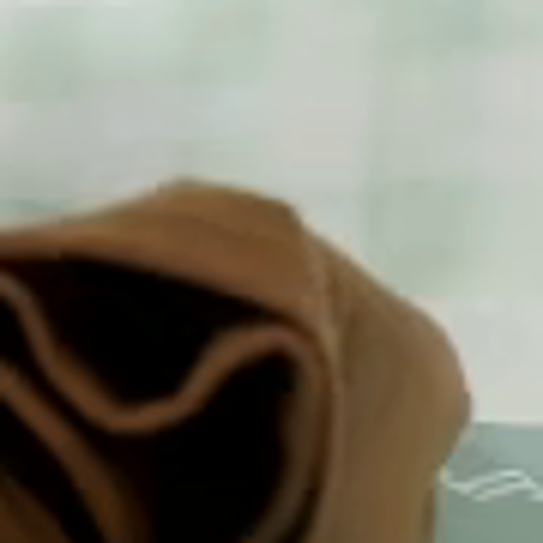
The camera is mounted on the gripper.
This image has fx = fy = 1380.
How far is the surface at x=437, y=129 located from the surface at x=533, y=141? 3.1 cm.
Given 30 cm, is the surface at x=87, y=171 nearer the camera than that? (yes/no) No.
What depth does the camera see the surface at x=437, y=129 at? 46.1 cm.
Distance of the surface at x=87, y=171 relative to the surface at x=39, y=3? 7.4 cm.
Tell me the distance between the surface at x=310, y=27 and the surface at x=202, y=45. 4.2 cm.
